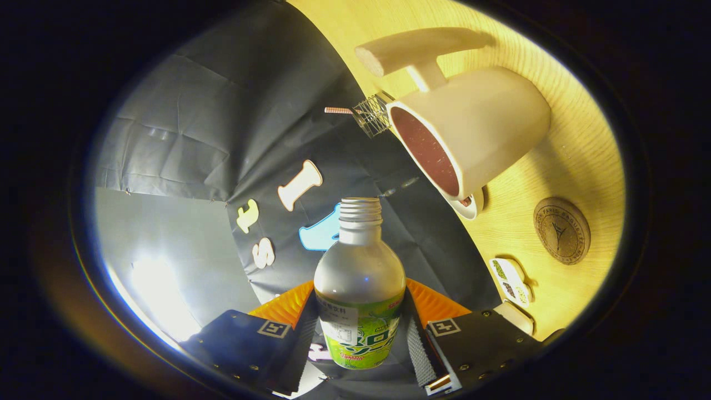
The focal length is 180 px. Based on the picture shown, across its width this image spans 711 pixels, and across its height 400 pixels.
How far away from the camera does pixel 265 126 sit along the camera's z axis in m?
0.808

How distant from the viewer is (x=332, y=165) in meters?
0.768

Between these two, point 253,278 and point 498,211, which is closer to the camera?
point 498,211

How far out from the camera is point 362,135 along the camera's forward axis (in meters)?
0.723

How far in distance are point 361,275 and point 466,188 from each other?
0.244ft

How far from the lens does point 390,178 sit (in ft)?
2.115

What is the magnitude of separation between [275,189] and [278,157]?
0.220 meters

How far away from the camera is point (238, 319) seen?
0.060 metres

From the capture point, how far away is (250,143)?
34.16 inches

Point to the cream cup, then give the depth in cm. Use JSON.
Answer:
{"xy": [472, 133], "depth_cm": 5.9}

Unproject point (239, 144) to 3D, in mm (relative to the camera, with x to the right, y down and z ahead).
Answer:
(-709, -423, 835)

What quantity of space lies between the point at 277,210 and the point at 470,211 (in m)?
0.879

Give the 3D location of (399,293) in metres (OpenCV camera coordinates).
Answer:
(0.025, 0.063, 0.101)

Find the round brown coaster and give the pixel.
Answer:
[561, 230]

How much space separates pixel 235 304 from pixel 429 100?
1362 millimetres

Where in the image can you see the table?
(555, 300)

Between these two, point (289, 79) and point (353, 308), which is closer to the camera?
point (353, 308)

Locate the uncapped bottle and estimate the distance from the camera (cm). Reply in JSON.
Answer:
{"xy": [360, 289], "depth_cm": 9.2}

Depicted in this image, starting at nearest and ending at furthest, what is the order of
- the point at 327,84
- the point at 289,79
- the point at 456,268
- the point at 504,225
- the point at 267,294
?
the point at 504,225
the point at 456,268
the point at 289,79
the point at 327,84
the point at 267,294

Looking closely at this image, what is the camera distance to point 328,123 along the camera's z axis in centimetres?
81.8

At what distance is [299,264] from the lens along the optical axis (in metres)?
0.782
